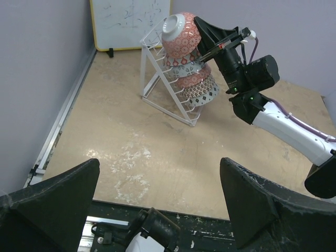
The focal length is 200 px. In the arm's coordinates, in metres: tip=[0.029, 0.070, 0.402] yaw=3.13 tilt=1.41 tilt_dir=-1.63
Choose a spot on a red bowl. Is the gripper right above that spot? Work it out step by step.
Red bowl: pixel (181, 34)
Going straight down, the gripper lands at: (114, 228)
Offset right in the picture ≈ 0.076 m
Offset up in the picture ≈ 0.379 m
Picture right, in the arm's axes = (cos(yaw), sin(yaw)) = (cos(3.13), sin(3.13)) = (-1.000, 0.012)
Picture up, in the arm's axes = (-sin(yaw), cos(yaw)) = (-0.012, -1.000)
Move = offset right · picture right + offset up · picture up = 0.076 · (-1.000, 0.012) + 0.379 · (-0.012, -1.000) = (-0.081, -0.378) m
New position = tip + move = (0.029, 0.070) + (-0.081, -0.378) = (-0.052, -0.308) m
Length of the move = √((-0.081)² + (-0.378)²) = 0.387 m
Lined up (within 0.02 m)? 0.387 ≥ 0.02, so no
